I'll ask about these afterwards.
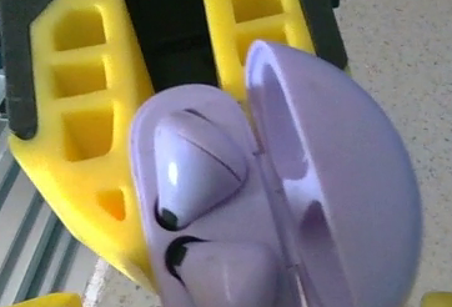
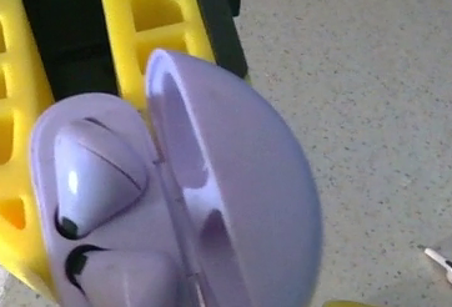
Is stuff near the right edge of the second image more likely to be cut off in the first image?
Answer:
yes
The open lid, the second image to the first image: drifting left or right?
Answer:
right
